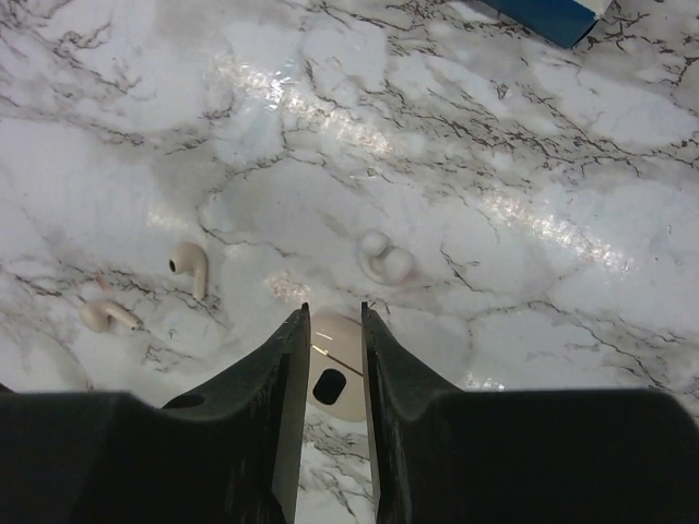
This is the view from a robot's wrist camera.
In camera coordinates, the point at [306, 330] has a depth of 6 inches.
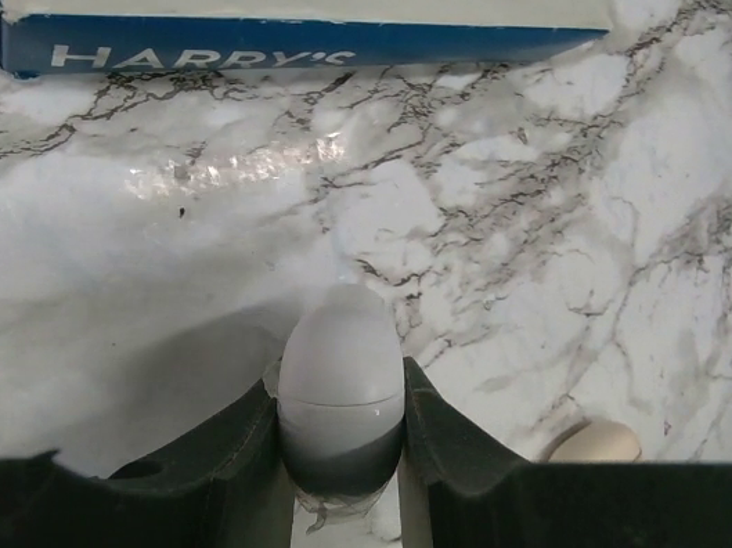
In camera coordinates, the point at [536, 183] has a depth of 9 inches.
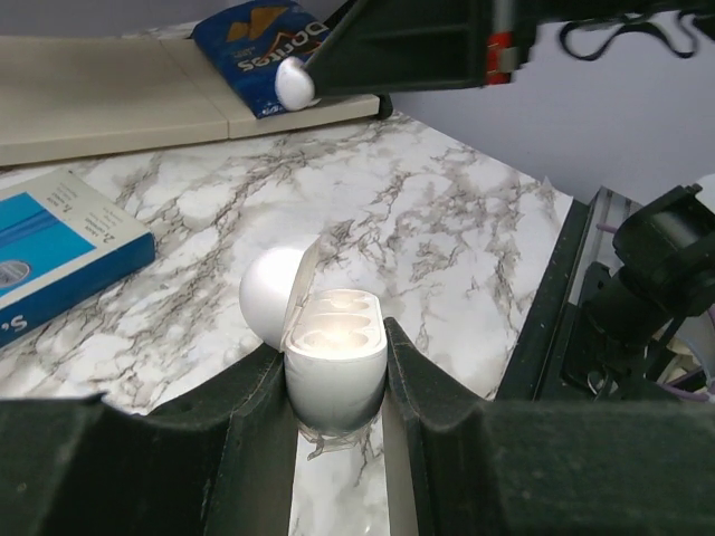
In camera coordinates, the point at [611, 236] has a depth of 23 inches.
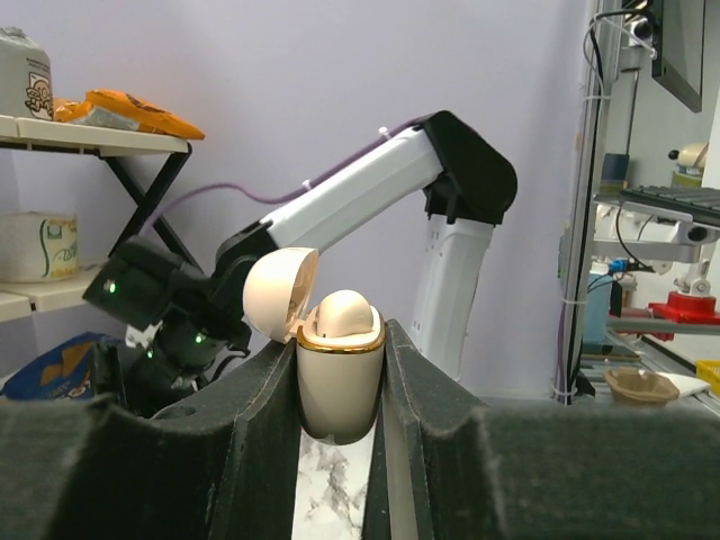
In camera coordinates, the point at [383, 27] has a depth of 28 inches.
